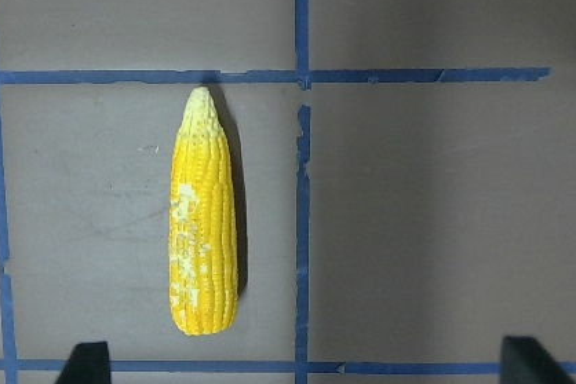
Exceeds 3.3 cm in width: the corn? Reply YES or NO.
Answer: YES
How long is the corn, measured along its longest visible side? Tell me briefly.
Answer: 18.3 cm, roughly.
Estimate the distance from the camera to the corn. Tell me briefly.
Answer: 45.7 cm from the camera.
